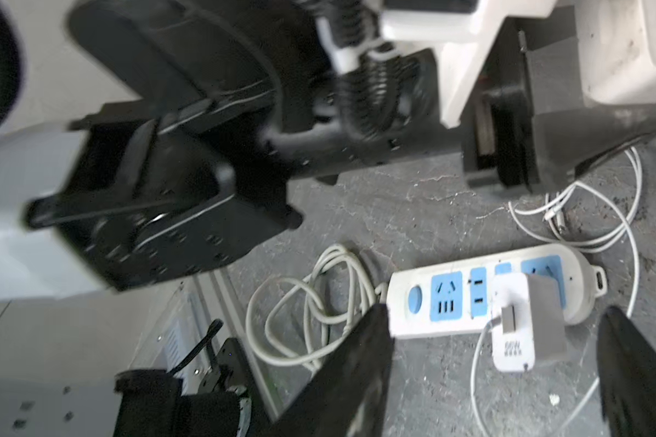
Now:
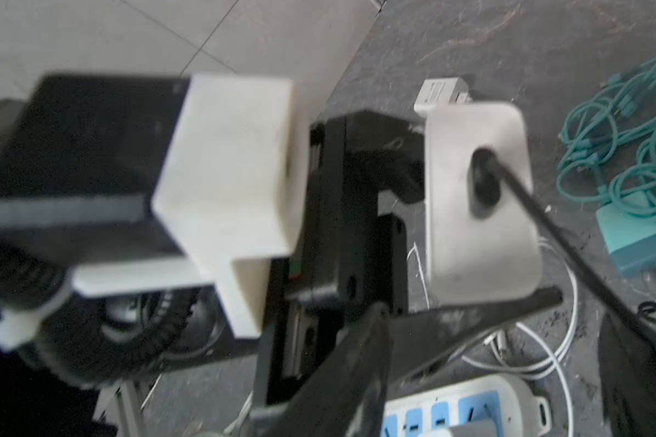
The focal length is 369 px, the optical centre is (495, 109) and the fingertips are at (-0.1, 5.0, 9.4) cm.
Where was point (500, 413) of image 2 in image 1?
[562, 273]
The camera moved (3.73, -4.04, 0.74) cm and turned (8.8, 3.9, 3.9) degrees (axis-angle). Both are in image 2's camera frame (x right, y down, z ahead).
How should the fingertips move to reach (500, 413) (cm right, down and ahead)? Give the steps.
In image 1: (562, 273)
Lens distortion: small, but non-square pixels can throw off triangulation
Estimated depth ~ 24.8 cm
Right of the camera ~ 0.4 cm
Down from the camera ~ 19.2 cm
From the fingertips = (right, down, depth) - fingertips = (0.4, 19.2, 24.8) - (-0.1, 5.0, 9.4) = (0.5, 14.2, 15.4) cm
Between the fingers? no
